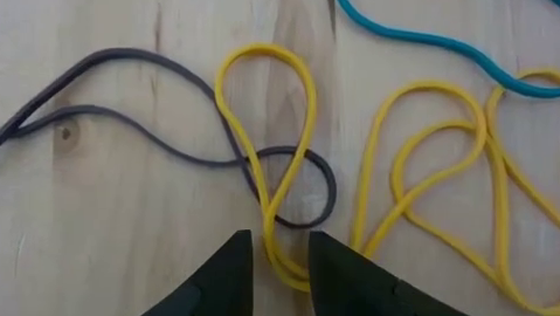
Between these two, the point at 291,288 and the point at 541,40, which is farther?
the point at 541,40

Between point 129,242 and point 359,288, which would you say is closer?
point 359,288

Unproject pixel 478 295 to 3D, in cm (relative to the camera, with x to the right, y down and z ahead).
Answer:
(6.0, 4.2, 11.6)

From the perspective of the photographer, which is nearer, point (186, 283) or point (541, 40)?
point (186, 283)

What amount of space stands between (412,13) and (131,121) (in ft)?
0.32

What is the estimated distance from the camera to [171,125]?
0.376ft

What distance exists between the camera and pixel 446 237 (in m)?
0.12

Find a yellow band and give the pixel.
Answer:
(268, 156)

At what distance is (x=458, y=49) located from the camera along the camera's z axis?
0.419 feet

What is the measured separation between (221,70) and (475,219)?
9.0 centimetres

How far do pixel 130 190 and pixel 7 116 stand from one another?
1.76 inches

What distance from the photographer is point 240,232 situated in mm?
104

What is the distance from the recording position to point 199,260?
10.9 cm

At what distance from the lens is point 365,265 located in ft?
0.27

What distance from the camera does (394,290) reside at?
0.07m

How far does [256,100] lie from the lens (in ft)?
0.39

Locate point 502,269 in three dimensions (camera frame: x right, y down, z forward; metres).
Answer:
(0.067, 0.034, 0.118)

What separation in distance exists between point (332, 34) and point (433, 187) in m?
0.06
